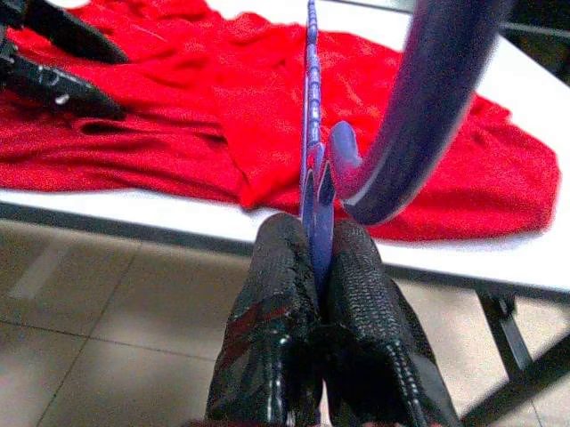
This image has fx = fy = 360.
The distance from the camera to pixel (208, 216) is 19 centimeters.
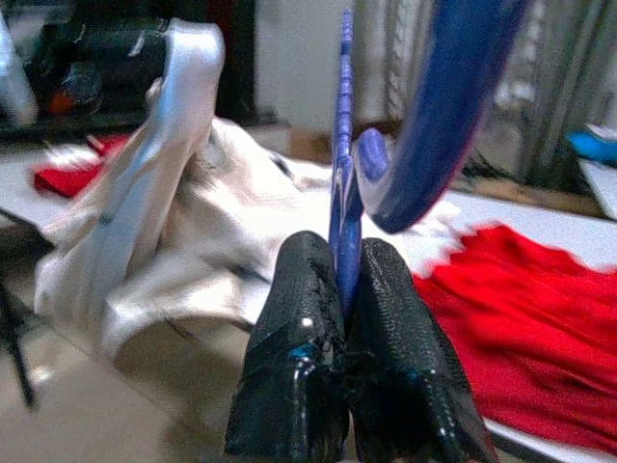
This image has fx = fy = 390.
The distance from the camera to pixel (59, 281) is 38 centimeters.
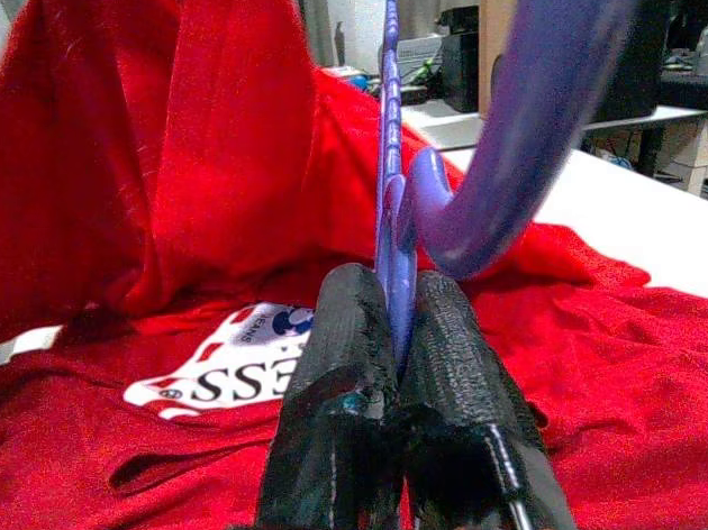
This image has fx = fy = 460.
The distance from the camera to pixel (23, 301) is 27 centimeters.
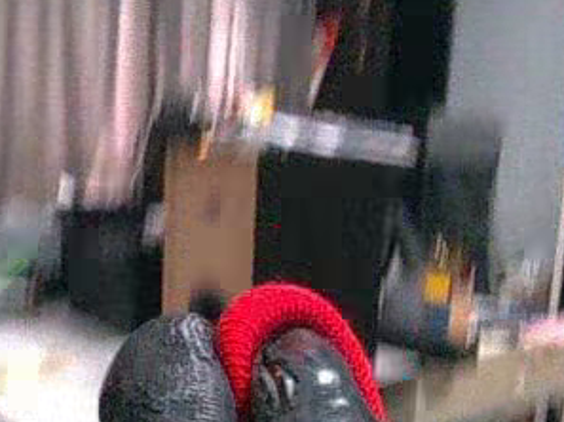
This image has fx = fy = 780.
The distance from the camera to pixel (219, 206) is 103 centimeters.
